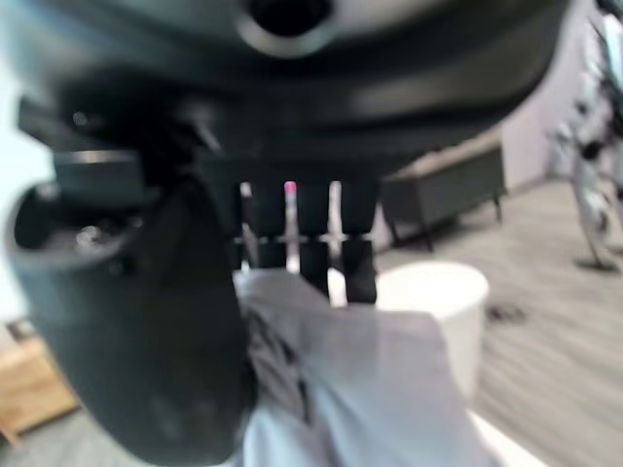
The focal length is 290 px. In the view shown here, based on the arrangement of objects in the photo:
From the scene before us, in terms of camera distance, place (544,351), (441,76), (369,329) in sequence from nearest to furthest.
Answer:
(441,76)
(369,329)
(544,351)

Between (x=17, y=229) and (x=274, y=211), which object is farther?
(x=274, y=211)

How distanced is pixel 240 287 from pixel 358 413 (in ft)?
0.189

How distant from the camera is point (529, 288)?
132.3cm

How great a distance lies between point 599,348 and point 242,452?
130.5 cm

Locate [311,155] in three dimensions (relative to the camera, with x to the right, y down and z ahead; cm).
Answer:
(0.0, -2.2, 7.2)

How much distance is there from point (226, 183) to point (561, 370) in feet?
4.056

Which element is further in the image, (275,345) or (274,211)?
(274,211)

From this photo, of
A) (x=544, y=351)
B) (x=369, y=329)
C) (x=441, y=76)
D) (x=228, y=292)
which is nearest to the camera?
(x=441, y=76)

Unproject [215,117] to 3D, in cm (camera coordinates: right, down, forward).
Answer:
(-1.9, -2.6, 6.0)

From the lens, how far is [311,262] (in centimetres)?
11.5

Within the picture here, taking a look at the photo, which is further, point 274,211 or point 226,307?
point 274,211

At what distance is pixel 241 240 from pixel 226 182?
0.089 feet

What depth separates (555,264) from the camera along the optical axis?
1.426m

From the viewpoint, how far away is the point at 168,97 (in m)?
0.057

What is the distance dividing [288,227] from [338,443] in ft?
0.254

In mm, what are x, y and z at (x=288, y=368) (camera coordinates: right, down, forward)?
(-7, 41, 95)

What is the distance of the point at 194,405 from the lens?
0.259ft

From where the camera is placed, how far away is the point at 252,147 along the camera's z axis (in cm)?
6.7

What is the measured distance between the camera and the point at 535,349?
1.014 meters

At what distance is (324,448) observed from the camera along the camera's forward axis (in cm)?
9.5

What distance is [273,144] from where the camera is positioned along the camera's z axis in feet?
0.219

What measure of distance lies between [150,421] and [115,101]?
0.075 metres
